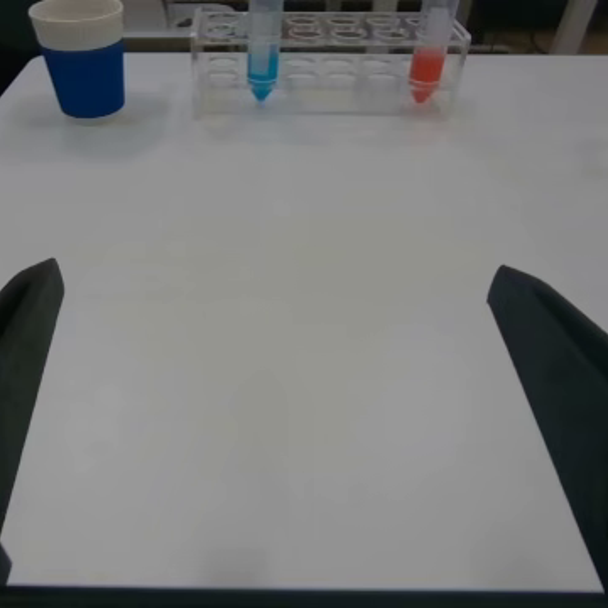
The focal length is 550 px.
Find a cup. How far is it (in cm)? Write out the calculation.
Location: (93, 44)
Edges: (45, 59), (121, 58)
Size in pixels = sqrt((121 - 45)^2 + (59 - 58)^2) = 76 px
Actual size ≈ 6.3 cm
Distance = focal length * actual size / size in pixels = 550 * 6.3 / 76 = 45.6 cm
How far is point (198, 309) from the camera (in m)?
0.322
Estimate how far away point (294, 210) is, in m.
0.396
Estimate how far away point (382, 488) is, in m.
0.240
